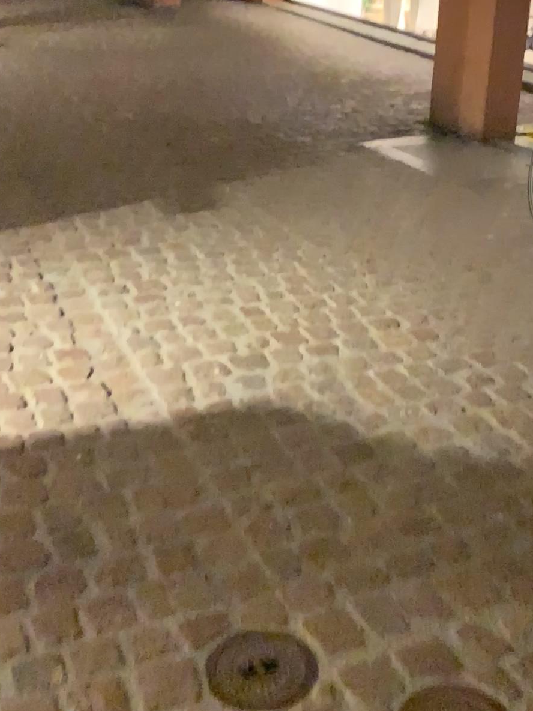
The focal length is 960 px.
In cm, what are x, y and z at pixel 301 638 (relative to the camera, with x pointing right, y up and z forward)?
(7, -53, 185)

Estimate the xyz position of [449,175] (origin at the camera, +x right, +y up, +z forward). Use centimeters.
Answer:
(93, 92, 479)

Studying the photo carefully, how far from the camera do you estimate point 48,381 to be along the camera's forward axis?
8.91 ft

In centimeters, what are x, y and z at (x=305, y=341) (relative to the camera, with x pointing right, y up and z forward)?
(12, 4, 301)

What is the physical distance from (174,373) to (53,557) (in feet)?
2.80

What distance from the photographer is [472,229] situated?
4.02 m

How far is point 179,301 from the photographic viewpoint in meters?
3.25

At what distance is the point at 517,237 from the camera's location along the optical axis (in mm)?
3917

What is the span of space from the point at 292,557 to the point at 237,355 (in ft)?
3.16

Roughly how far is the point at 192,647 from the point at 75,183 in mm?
2927

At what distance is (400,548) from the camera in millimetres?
2099

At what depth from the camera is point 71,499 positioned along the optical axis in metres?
2.24

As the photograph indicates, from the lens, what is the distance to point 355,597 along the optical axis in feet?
6.42

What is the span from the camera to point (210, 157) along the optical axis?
4.86m

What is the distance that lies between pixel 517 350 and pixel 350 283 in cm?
71

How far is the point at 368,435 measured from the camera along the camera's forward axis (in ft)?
8.28
